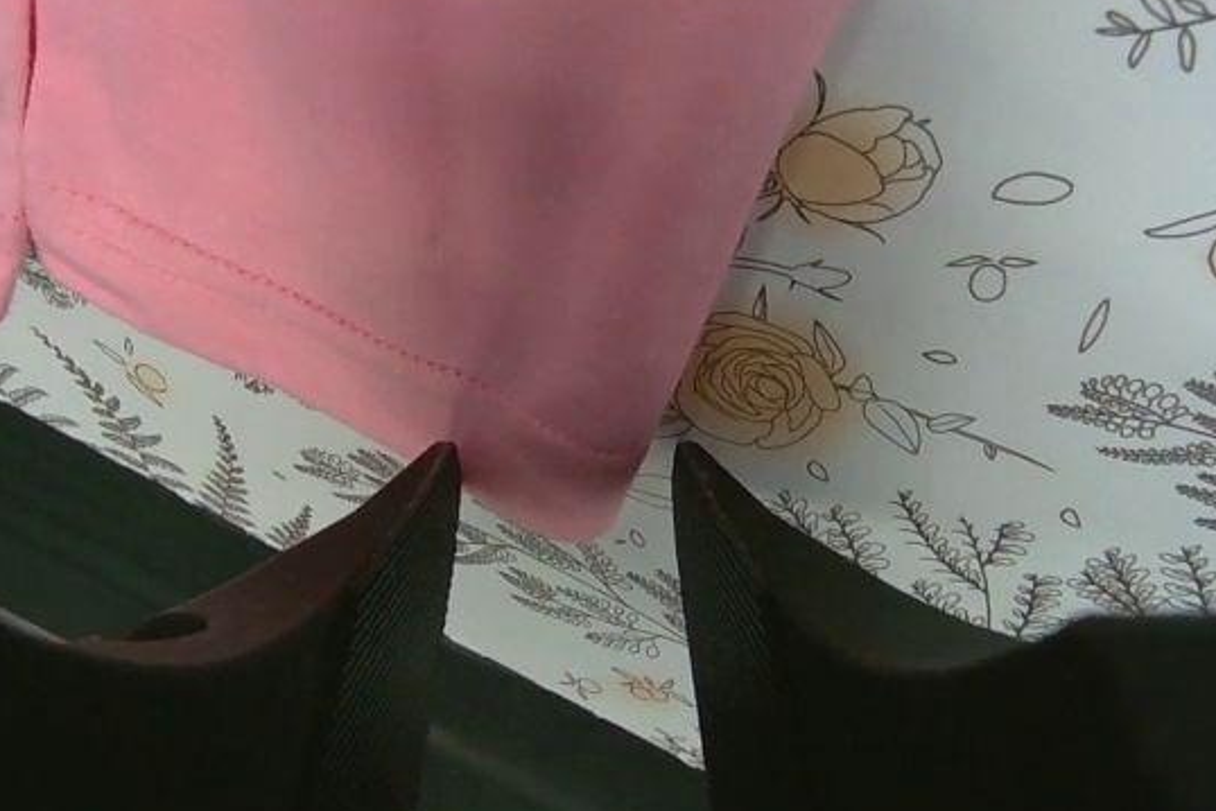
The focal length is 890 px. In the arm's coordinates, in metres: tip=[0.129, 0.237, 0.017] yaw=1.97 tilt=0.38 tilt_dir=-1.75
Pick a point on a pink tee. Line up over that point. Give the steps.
Pink tee: pixel (394, 98)
Going straight down, the gripper lands at: (564, 460)
Error right in the picture ≈ -0.025 m
Error up in the picture ≈ 0.059 m
Picture right, in the arm's axes = (cos(yaw), sin(yaw)) = (cos(1.97), sin(1.97)) = (-0.389, 0.921)
Picture up, in the arm's axes = (-sin(yaw), cos(yaw)) = (-0.921, -0.389)
Move = error right × picture right + error up × picture up = -0.025 × (-0.389, 0.921) + 0.059 × (-0.921, -0.389) = (-0.045, -0.046) m
Goal = tip + move = (0.129, 0.237) + (-0.045, -0.046) = (0.084, 0.191) m
Length of the move = √((-0.045)² + (-0.046)²) = 0.064 m
Lined up to begin with (within 0.02 m)? 0.064 ≥ 0.02, so no
